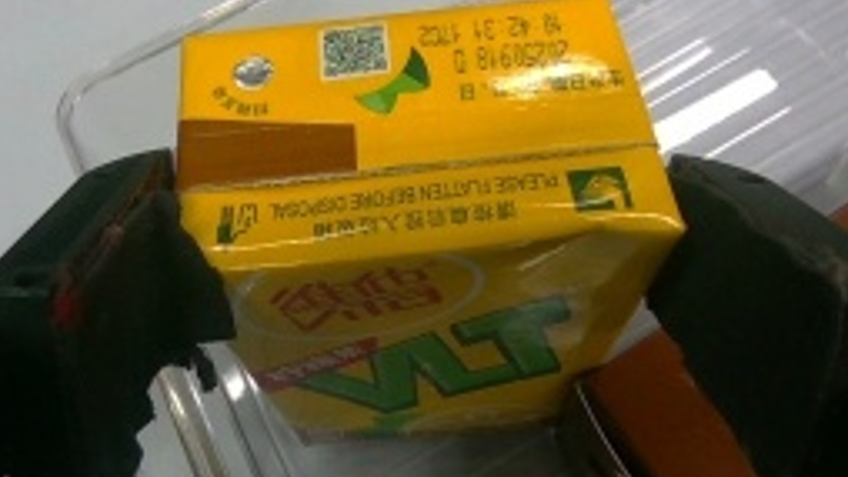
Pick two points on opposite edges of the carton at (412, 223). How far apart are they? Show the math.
Physical span: about 5.4 cm
Opposite edges: (201, 246), (670, 196)
Span in pixels = sqrt((670 - 201)^2 + (246 - 196)^2) = 472 px
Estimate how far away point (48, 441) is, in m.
0.069
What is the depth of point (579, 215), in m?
0.081
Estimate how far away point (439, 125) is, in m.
0.086
